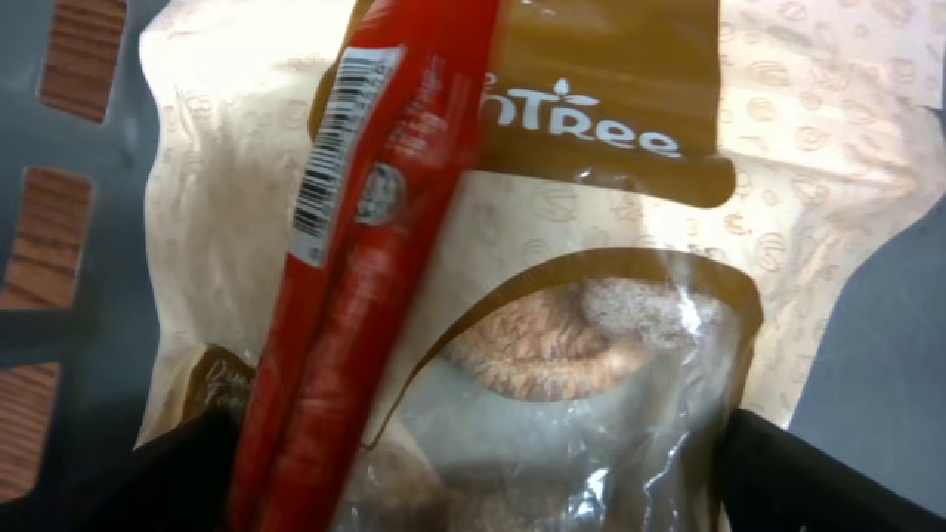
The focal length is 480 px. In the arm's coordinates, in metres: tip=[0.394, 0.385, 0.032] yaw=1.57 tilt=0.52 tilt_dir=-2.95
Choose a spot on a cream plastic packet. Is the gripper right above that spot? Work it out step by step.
Cream plastic packet: at (606, 288)
Where the gripper would land: (470, 437)
Error right in the image ~ 0.024 m
Error up in the image ~ 0.030 m
Image right, in the arm's axes = (cos(yaw), sin(yaw)) = (cos(1.57), sin(1.57)) = (0.001, 1.000)
Image up, in the arm's axes = (-sin(yaw), cos(yaw)) = (-1.000, 0.001)
Move = error right * image right + error up * image up = 0.024 * (0.001, 1.000) + 0.030 * (-1.000, 0.001) = (-0.030, 0.024) m
New position = tip + move = (0.394, 0.385) + (-0.030, 0.024) = (0.364, 0.409) m
Distance to move = sqrt((-0.030)**2 + 0.024**2) = 0.038 m
Lined up (within 0.02 m)? 0.038 >= 0.02, so no
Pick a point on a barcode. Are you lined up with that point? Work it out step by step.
Barcode: at (365, 65)
Where the gripper would land: (470, 437)
Error right in the image ~ -0.011 m
Error up in the image ~ 0.061 m
Image right, in the arm's axes = (cos(yaw), sin(yaw)) = (cos(1.57), sin(1.57)) = (0.001, 1.000)
Image up, in the arm's axes = (-sin(yaw), cos(yaw)) = (-1.000, 0.001)
Move = error right * image right + error up * image up = -0.011 * (0.001, 1.000) + 0.061 * (-1.000, 0.001) = (-0.061, -0.011) m
New position = tip + move = (0.394, 0.385) + (-0.061, -0.011) = (0.333, 0.374) m
Distance to move = sqrt((-0.061)**2 + (-0.011)**2) = 0.062 m
Lined up (within 0.02 m)? 0.062 >= 0.02, so no
